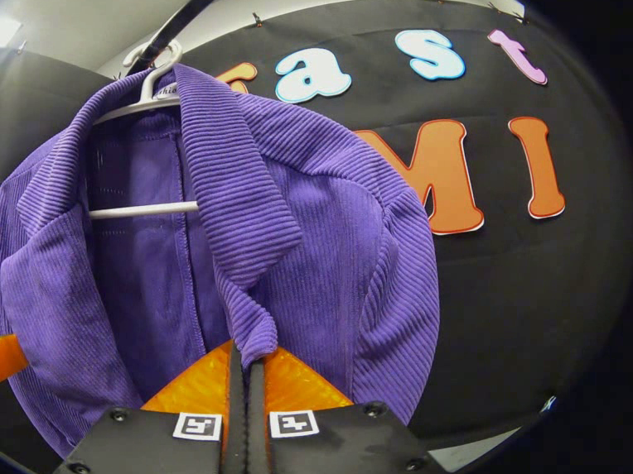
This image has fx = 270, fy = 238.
The camera sees the spot at 320,88 at a depth of seven hundred twenty-three millimetres.
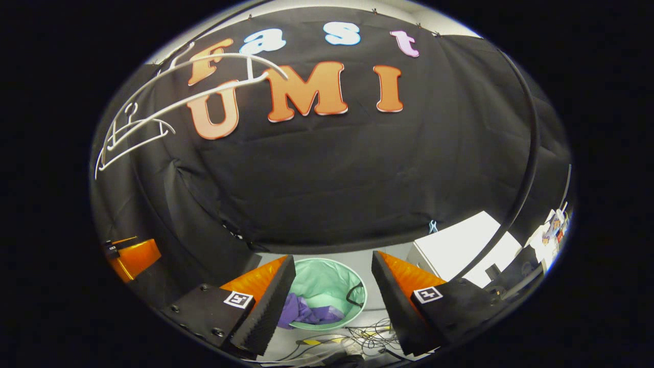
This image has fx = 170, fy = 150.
The camera sees the spot at 345,64 at a depth of four hundred ninety-eight millimetres.
